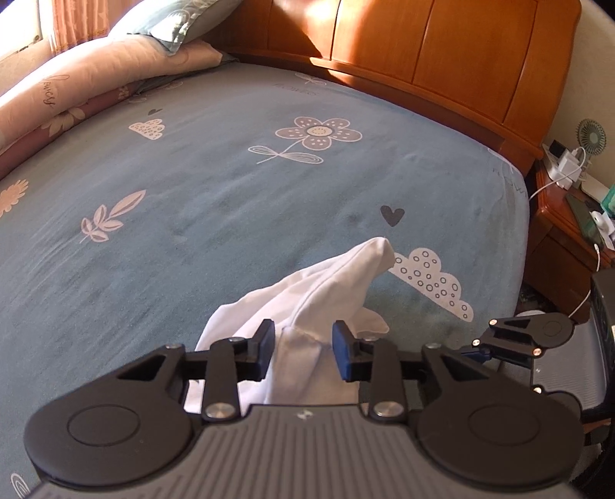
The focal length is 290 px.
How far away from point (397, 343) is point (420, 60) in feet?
2.26

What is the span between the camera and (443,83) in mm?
557

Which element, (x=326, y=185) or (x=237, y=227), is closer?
(x=237, y=227)

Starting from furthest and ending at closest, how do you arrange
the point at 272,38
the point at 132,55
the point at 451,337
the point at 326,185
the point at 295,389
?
1. the point at 272,38
2. the point at 132,55
3. the point at 326,185
4. the point at 451,337
5. the point at 295,389

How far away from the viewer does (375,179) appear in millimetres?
429

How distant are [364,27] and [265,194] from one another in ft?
2.02

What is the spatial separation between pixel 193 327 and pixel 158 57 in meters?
0.83

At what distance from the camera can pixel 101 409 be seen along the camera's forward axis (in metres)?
0.05

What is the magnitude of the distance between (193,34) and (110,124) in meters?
0.40

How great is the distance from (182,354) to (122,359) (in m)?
0.20

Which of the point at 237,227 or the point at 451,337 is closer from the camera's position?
the point at 451,337

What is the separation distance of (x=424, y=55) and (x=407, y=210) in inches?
19.46

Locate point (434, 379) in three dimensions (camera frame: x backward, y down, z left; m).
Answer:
(-0.074, 0.036, -0.038)

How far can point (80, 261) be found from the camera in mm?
291

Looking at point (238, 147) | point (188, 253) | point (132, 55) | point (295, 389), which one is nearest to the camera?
point (295, 389)

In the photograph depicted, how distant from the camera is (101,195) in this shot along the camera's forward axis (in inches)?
14.52

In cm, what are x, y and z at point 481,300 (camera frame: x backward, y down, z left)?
(-30.9, 5.2, -22.2)

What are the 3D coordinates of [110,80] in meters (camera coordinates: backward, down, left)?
(-0.547, -0.505, 0.546)

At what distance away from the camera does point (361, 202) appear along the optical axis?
15.46 inches

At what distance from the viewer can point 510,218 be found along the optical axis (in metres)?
0.41

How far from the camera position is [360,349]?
0.343ft

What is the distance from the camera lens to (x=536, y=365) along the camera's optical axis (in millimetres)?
153

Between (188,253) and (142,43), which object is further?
(142,43)
